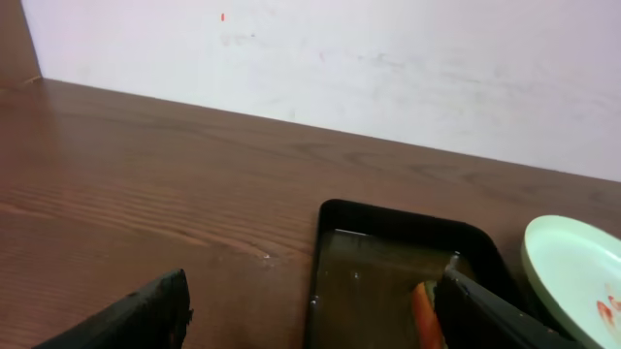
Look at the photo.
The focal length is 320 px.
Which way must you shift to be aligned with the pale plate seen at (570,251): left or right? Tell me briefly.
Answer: Relative to my fingers, the pale plate seen at (570,251) is on my right.
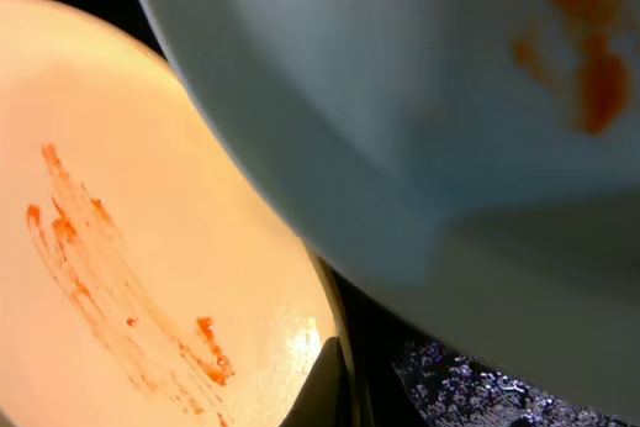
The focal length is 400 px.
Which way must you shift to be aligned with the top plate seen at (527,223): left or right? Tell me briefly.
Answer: Relative to my fingers, the top plate seen at (527,223) is on my right.
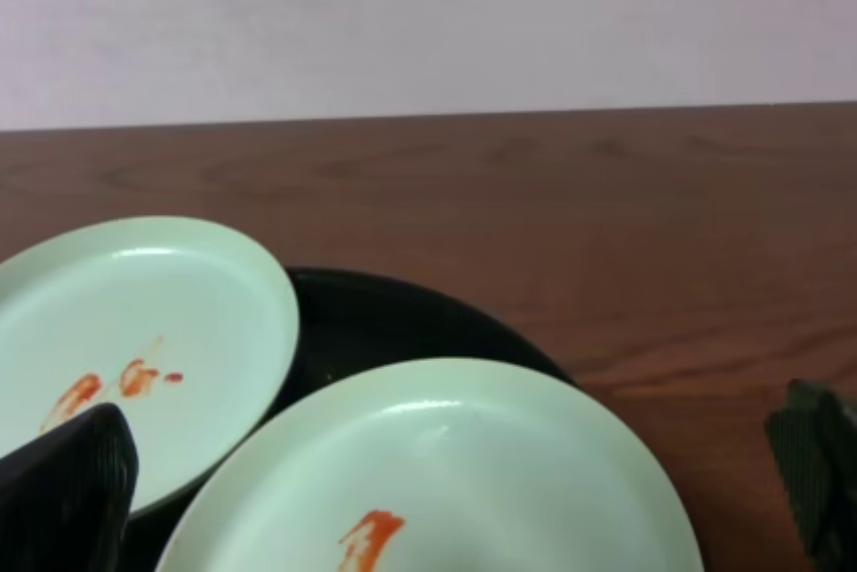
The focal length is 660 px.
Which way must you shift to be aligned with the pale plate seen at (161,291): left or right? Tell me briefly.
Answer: Relative to my fingers, the pale plate seen at (161,291) is on my left.
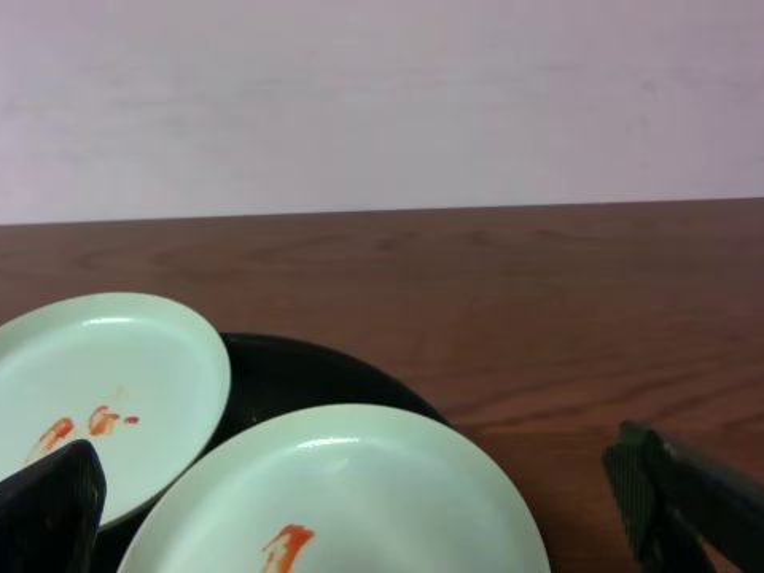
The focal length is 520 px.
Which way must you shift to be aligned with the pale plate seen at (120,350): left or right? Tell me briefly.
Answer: Relative to my fingers, the pale plate seen at (120,350) is on my left.
